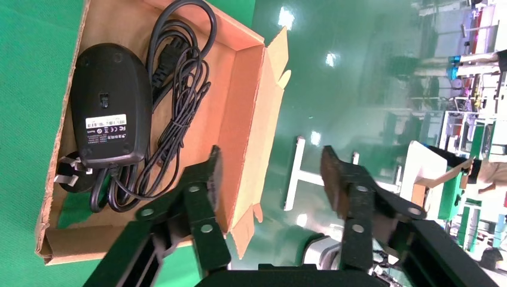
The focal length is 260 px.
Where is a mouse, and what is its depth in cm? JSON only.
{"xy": [109, 113], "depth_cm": 19.9}
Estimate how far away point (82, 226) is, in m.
0.243
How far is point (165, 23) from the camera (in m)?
0.254
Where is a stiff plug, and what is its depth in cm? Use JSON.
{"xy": [71, 169], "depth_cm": 21.0}
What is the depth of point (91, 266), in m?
0.256
